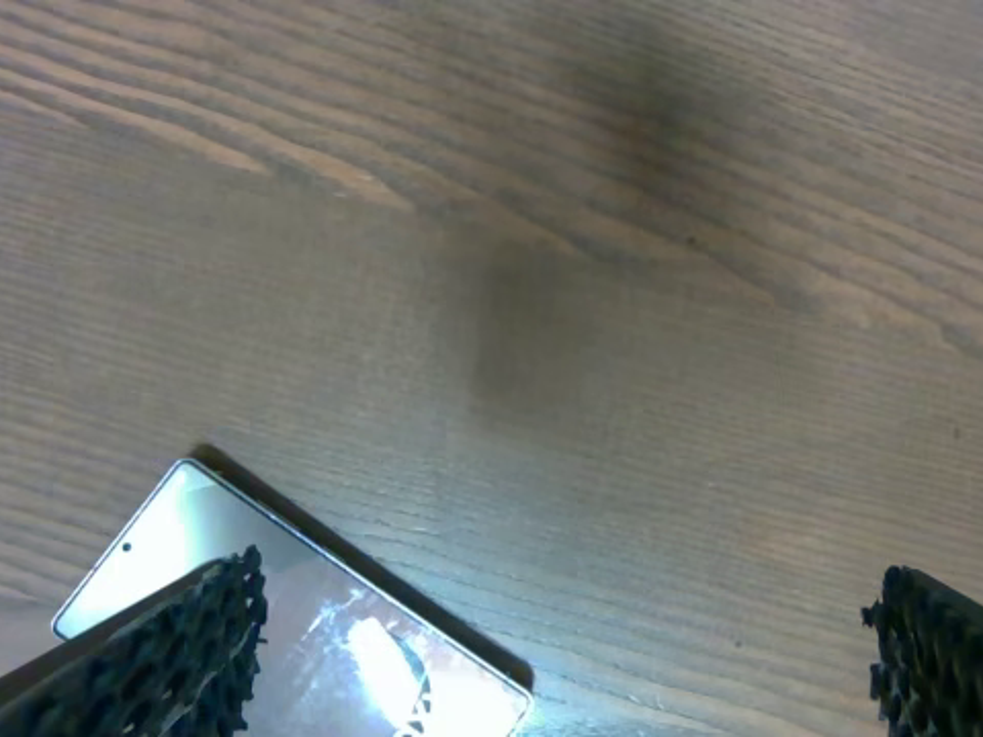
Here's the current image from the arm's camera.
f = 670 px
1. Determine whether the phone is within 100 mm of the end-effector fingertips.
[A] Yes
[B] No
B
